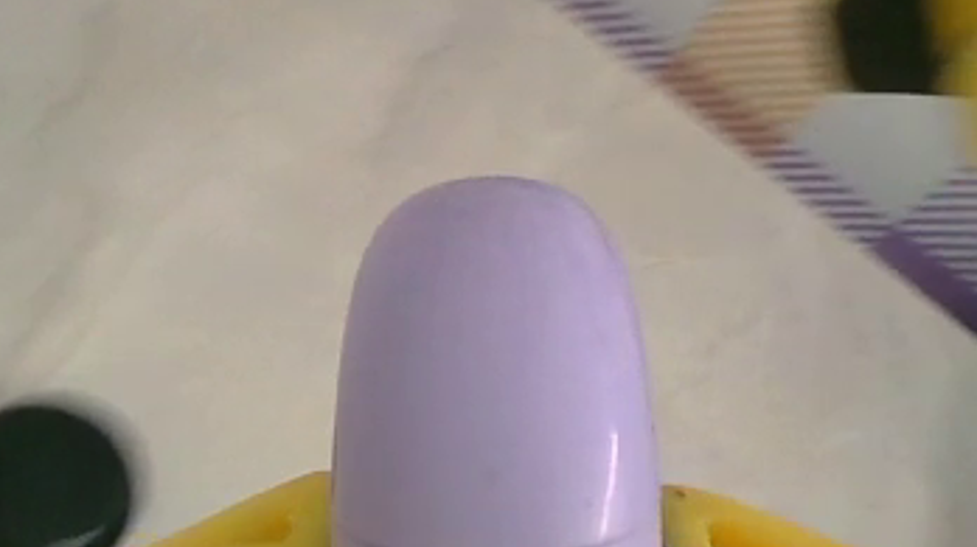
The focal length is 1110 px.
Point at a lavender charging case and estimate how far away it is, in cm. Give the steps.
Pixel: (492, 444)
Edge pixels: (332, 492), (661, 492)
Size in the image = 661 - 332 = 329 px
True size ≈ 1.9 cm
Distance from the camera = focal length · true size / size in the image = 1110 · 1.9 / 329 = 6.4 cm
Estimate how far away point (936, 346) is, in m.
0.588
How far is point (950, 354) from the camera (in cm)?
59.0
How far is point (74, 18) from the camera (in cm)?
42.4
